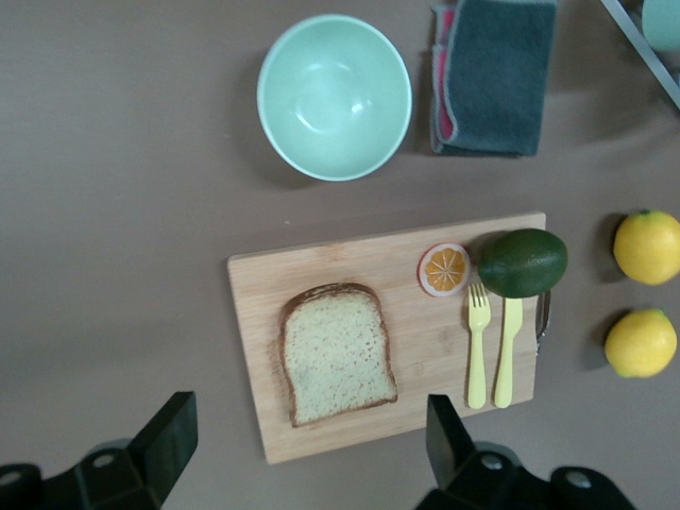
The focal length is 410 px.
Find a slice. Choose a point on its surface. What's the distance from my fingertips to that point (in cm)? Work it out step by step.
Where the fingertips would meet: pixel (315, 406), depth ≈ 16.4 cm
Slice: pixel (337, 353), depth ≈ 41.3 cm
Forward = object depth - fingertip depth = 41.3 - 16.4 = 24.9 cm
Right of the fingertips ≈ 0.5 cm
Down from the fingertips ≈ 3.7 cm
Straight-line distance = sqrt(forward^2 + right^2 + down^2) = sqrt(24.9^2 + 0.5^2 + 3.7^2) = 25.2 cm
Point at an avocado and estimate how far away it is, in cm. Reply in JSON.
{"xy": [521, 264], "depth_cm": 37.7}
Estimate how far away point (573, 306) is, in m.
0.494
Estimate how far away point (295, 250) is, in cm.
38.8
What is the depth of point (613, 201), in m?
0.463
